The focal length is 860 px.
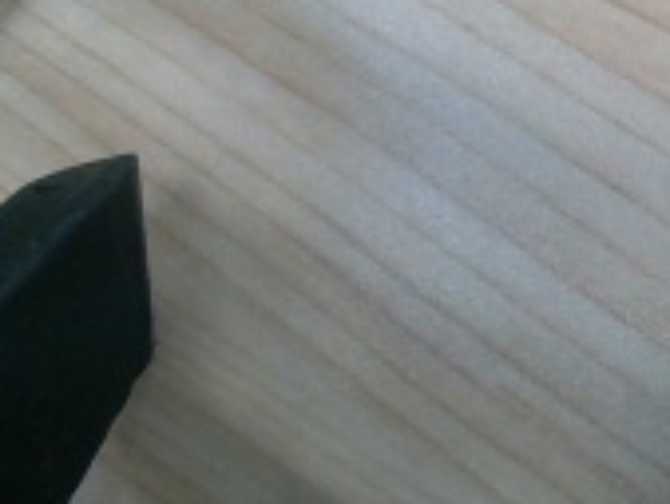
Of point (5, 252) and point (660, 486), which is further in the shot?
point (660, 486)

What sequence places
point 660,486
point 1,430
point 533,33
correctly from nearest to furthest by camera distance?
point 1,430 < point 660,486 < point 533,33

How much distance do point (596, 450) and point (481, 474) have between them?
1.3cm

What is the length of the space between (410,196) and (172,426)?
39 millimetres

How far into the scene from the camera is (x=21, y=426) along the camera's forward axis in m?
0.070

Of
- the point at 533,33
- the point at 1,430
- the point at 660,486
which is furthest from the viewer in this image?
the point at 533,33

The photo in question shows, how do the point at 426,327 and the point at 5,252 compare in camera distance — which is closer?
the point at 5,252

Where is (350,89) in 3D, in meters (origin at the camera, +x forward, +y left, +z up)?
(0.115, -0.002, 0.022)

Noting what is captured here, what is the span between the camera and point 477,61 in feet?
0.379

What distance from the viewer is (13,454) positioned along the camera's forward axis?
0.069m

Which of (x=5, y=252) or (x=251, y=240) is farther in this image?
(x=251, y=240)

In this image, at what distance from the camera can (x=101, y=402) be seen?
82 mm

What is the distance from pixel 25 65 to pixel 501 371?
0.250 ft

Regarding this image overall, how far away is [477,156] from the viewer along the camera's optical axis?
4.34 inches

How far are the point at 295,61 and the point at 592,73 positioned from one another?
0.134ft

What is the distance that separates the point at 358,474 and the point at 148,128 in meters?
0.052

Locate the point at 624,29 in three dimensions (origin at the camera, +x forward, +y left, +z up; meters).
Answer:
(0.116, -0.041, 0.031)

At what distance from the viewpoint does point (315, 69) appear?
117 millimetres

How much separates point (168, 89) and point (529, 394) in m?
0.062

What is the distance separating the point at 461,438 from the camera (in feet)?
0.319

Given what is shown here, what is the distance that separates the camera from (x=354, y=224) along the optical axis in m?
0.108

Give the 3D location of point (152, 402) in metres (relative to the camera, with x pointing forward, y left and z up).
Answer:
(0.101, 0.020, -0.017)

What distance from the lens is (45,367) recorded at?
0.238 ft
